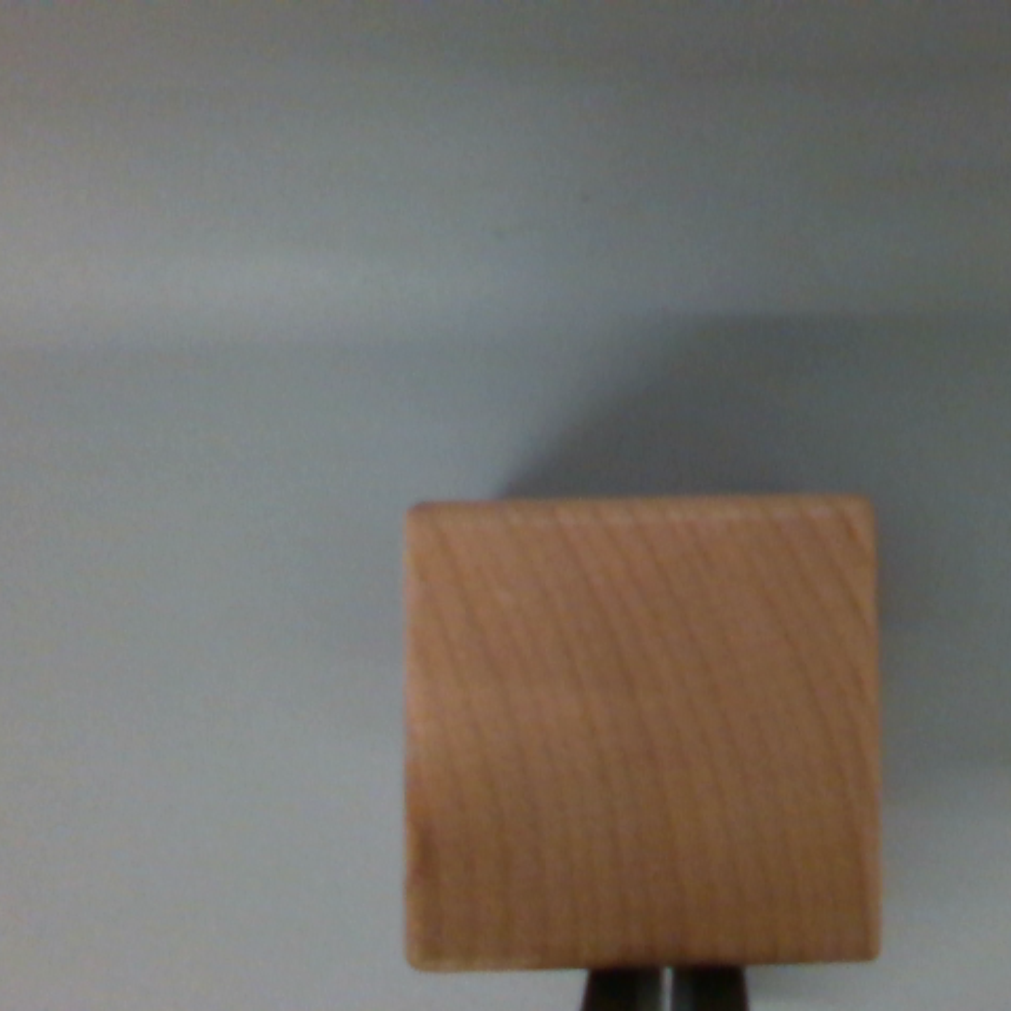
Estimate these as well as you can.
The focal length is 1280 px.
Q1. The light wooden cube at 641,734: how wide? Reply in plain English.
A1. Best guess: 43mm.

